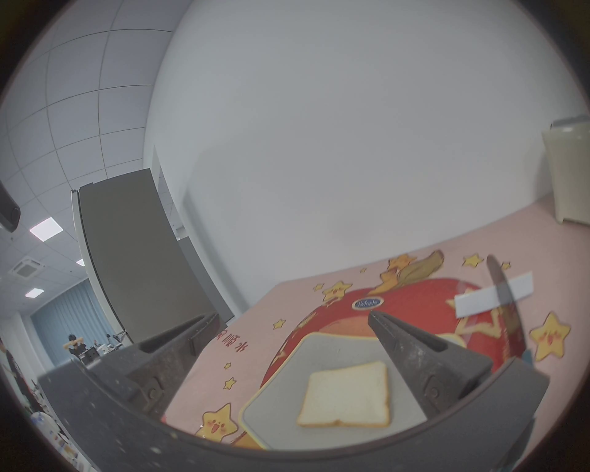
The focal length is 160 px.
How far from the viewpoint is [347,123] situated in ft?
1.093

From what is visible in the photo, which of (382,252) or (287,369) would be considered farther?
(382,252)

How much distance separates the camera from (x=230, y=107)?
0.506m

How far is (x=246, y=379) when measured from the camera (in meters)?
0.225

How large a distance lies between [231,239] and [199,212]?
37.0 cm

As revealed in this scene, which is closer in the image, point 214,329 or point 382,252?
point 214,329

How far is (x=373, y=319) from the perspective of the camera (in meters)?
0.088

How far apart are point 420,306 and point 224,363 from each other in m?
0.420

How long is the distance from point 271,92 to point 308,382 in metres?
0.694

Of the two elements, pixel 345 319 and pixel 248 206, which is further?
pixel 248 206

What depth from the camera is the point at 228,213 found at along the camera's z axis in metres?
0.751

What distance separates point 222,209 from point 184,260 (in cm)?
35.0

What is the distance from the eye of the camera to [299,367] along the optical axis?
8.30 inches

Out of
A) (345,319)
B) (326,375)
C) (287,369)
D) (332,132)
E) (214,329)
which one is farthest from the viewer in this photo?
(332,132)

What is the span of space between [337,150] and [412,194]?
0.708 feet

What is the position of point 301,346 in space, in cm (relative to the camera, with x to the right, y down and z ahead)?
(1.4, 20.2, 25.8)

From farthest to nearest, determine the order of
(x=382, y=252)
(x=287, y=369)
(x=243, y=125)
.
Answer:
(x=243, y=125) → (x=382, y=252) → (x=287, y=369)

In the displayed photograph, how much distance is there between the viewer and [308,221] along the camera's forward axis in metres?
0.505

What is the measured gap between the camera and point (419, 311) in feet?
0.628

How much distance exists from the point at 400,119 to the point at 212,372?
0.713 meters

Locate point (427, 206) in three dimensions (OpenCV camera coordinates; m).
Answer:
(0.309, -0.070, 0.299)

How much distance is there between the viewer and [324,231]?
48.4 cm

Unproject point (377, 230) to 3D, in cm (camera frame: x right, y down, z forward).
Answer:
(21.9, -1.5, 39.1)
